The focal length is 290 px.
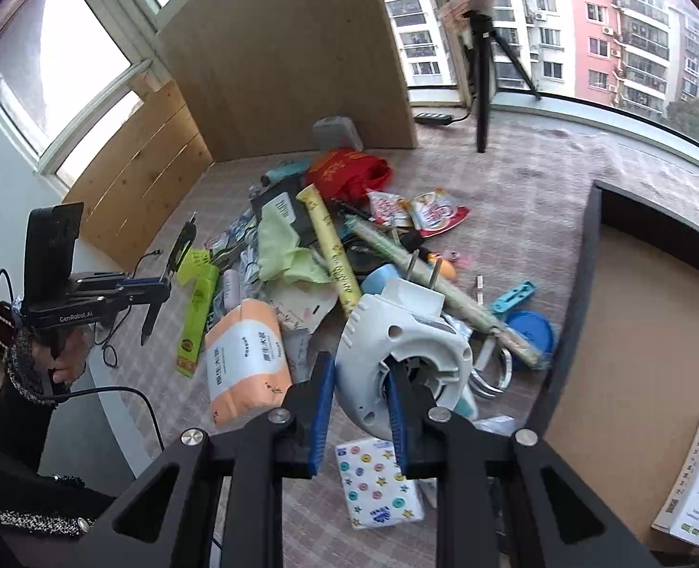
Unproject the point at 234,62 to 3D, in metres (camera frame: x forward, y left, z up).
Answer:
(0.379, 0.210, 0.396)

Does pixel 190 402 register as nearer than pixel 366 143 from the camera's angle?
Yes

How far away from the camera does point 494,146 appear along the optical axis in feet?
1.058

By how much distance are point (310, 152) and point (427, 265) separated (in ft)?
1.134

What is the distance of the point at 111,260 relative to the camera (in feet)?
1.701

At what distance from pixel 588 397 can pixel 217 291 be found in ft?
1.368

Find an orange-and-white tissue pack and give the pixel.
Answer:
(245,352)

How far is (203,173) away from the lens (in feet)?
2.138

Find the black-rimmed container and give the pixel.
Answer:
(581, 272)

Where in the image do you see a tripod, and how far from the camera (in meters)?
[484, 64], 0.241 meters

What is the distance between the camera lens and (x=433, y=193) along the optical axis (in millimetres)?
310

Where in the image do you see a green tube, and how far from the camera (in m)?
(200, 310), 0.341 m

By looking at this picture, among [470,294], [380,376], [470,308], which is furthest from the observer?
[470,294]

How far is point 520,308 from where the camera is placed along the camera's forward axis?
8.41 inches

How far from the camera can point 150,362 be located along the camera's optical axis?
373mm

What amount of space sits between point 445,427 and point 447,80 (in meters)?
0.517

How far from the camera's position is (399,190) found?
0.343m

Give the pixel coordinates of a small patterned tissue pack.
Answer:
(380, 480)

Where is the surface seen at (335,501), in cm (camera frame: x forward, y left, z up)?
(19.5, 1.3, -18.3)

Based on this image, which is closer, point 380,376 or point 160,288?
point 380,376

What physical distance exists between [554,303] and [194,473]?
0.877 ft

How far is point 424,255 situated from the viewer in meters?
0.265
